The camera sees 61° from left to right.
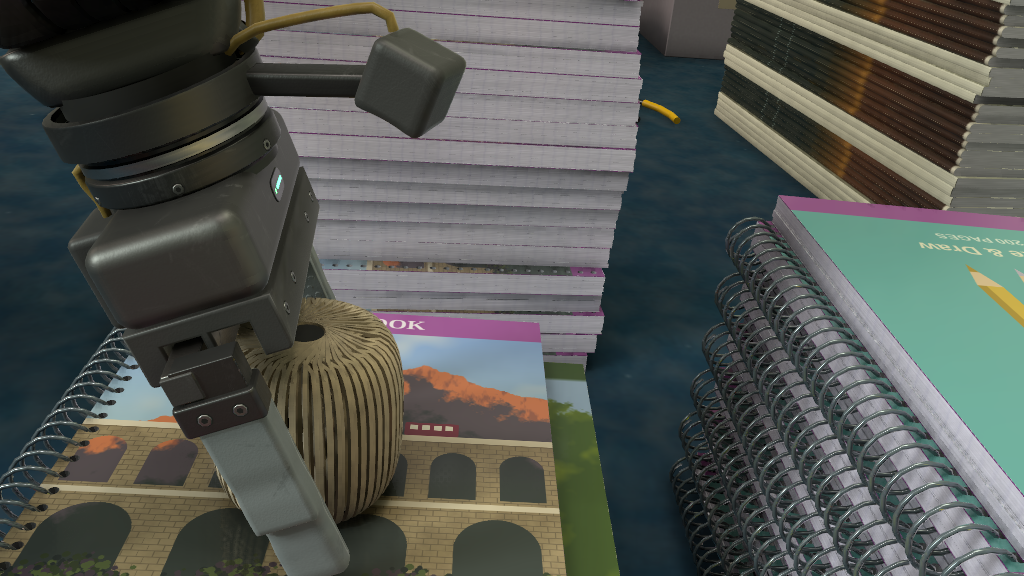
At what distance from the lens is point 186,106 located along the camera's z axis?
0.253 metres

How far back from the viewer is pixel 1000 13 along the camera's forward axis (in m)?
0.785

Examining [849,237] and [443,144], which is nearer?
[849,237]

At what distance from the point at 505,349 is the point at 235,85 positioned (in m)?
0.239

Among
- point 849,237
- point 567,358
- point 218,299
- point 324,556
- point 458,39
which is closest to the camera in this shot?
point 218,299

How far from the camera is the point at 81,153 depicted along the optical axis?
0.841 ft

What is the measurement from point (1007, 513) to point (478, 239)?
421 mm

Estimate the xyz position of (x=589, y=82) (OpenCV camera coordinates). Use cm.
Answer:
(5.1, -13.7, 57.6)

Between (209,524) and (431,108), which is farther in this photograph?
(209,524)

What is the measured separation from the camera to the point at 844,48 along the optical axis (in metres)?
1.026

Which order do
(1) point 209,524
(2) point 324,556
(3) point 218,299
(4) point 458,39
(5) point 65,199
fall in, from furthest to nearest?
(5) point 65,199
(4) point 458,39
(1) point 209,524
(2) point 324,556
(3) point 218,299

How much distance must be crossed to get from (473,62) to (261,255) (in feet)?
1.109

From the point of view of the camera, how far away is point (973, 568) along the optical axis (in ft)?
0.902

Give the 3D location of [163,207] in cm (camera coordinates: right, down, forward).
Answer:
(-10.5, -2.4, 26.2)

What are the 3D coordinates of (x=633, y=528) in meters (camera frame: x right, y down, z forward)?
(0.074, 0.146, 0.528)

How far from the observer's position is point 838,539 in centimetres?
34.0

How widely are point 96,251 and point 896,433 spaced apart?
28.3cm

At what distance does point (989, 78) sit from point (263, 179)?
2.453 ft

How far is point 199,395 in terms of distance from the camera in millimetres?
254

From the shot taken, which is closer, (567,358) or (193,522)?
(193,522)

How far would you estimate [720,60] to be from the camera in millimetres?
1745

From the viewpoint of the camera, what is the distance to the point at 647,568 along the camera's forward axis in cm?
50.0

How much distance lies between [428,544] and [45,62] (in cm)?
21.2
